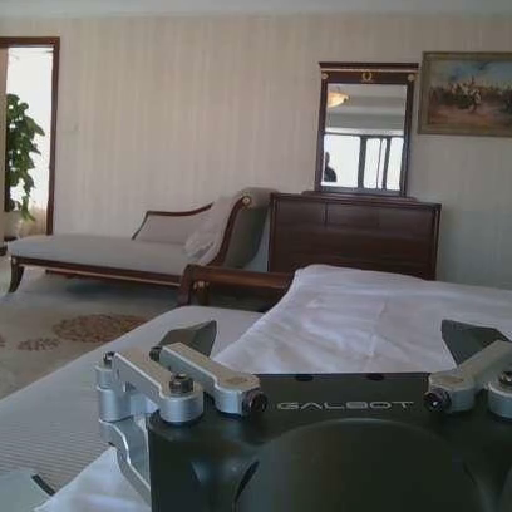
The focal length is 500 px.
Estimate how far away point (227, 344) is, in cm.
147.7
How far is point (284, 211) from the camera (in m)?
3.426
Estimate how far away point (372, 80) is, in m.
3.680
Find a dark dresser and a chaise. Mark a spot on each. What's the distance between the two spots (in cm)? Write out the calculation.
Dark dresser: pixel (364, 232), depth ≈ 331.8 cm
Chaise: pixel (218, 232), depth ≈ 330.7 cm
Offset across the image ≈ 97.3 cm
Depth offset = 331.8 − 330.7 = 1.1 cm
Total distance = √(offset across the image² + depth offset²) = √(97.3² + 1.1²) = 97.3 cm
